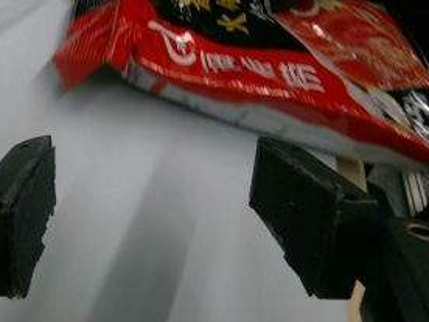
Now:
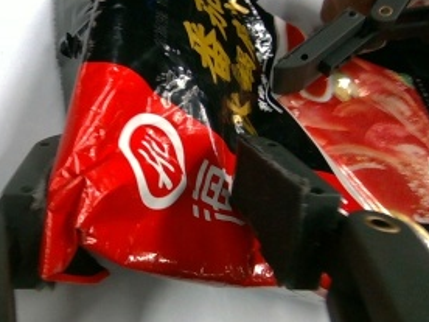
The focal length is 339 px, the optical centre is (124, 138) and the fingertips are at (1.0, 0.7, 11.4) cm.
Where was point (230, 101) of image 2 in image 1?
[220, 20]
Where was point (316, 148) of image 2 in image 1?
[300, 43]
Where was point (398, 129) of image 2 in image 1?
[369, 29]
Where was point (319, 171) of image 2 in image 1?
[298, 52]
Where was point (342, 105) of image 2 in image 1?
[324, 16]
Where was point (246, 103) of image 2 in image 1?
[239, 16]
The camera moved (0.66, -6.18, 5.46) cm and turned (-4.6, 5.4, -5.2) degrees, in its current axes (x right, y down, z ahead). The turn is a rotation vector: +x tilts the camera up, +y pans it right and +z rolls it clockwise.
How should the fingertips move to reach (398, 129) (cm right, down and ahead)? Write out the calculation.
Match in image 1: (369, 29)
Lens distortion: small
With the camera's turn undone = (369, 29) rotated by (4.6, -5.4, 5.2) degrees = (338, 27)
Disparity in y = 27 - 129 = -102 px
Pixels from centre = 27 - 138 = -111 px
Depth = (focal length × move down - pixels from centre × move ahead) / disparity = (339 × (-6.18) - (-111) × 5.46) / (-102) = (-2095.02 - (-606.06)) / (-102) = -1488.96 / (-102) = 14.6 cm
Right of the camera ≈ 12.0 cm
Down from the camera ≈ -0.4 cm
From the fingertips = (right, down, depth) - fingertips = (12.0, -0.4, 14.6) - (1.0, 0.7, 11.4) = (11.0, -1.1, 3.2) cm
Is that point where the fingertips would close? no
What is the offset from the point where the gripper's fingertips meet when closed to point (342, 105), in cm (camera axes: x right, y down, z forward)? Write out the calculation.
Match in image 1: (324, 16)
Lens distortion: small
With the camera's turn undone = (324, 16) rotated by (4.6, -5.4, 5.2) degrees = (299, 9)
Disparity in y = 9 - 105 = -96 px
Pixels from centre = 9 - 138 = -129 px
Depth = (focal length × move down - pixels from centre × move ahead) / disparity = (339 × (-6.18) - (-129) × 5.46) / (-96) = (-2095.02 - (-704.34)) / (-96) = -1390.68 / (-96) = 14.5 cm
Right of the camera = (x - centre x) × depth / focal length = (342 - 124) × 14.5 / 339 = 9.3 cm
Down from the camera = (y - centre y) × depth / focal length = (105 - 138) × 14.5 / 339 = -1.4 cm
From the fingertips = (right, down, depth) - fingertips = (9.3, -1.4, 14.5) - (1.0, 0.7, 11.4) = (8.3, -2.1, 3.1) cm
Is that point where the fingertips would close? no
